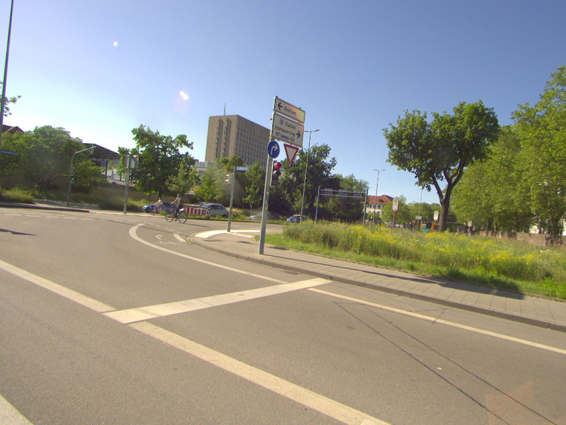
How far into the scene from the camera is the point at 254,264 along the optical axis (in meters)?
10.9

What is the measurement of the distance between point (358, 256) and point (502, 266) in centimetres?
485

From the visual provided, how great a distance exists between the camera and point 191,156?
5669cm

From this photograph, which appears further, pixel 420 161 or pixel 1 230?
pixel 420 161

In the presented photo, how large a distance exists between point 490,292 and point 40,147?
4397 centimetres

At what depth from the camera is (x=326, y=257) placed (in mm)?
12905

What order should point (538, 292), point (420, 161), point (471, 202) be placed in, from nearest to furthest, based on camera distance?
point (538, 292) < point (420, 161) < point (471, 202)

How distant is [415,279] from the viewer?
1018cm

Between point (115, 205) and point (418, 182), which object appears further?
point (115, 205)

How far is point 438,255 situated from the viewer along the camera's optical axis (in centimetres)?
1235

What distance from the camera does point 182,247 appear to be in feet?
42.1

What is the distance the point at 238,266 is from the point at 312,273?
2.13 metres

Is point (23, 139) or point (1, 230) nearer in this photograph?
point (1, 230)

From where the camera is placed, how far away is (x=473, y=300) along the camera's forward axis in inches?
320

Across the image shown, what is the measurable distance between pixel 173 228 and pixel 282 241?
6.47 m

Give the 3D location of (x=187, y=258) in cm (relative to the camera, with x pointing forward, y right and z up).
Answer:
(1039, -279, -131)

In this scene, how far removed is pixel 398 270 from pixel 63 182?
2188 inches

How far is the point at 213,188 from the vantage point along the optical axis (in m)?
64.5

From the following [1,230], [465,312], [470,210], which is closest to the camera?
[465,312]

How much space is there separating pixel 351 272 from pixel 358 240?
12.9 feet

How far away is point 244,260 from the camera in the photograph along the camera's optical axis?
11.4 meters

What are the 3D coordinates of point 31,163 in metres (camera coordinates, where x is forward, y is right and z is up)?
(38.39, -26.46, 4.97)

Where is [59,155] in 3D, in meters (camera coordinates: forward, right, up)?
(39.71, -24.43, 5.97)
